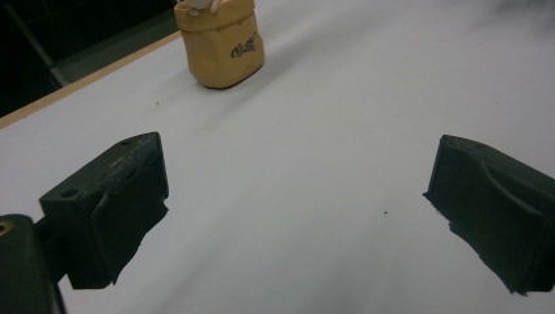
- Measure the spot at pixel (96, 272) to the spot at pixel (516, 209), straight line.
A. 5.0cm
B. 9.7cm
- B. 9.7cm
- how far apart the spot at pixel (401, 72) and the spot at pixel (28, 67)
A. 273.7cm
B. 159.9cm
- B. 159.9cm
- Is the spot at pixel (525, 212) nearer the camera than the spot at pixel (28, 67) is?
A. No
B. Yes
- B. Yes
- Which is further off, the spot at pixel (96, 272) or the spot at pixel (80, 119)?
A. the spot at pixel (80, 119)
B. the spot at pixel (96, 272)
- A. the spot at pixel (80, 119)
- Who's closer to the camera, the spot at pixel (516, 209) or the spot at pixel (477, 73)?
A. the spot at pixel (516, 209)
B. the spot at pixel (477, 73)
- A. the spot at pixel (516, 209)
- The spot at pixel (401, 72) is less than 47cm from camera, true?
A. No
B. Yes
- B. Yes
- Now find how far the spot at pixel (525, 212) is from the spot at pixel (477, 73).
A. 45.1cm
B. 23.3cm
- B. 23.3cm
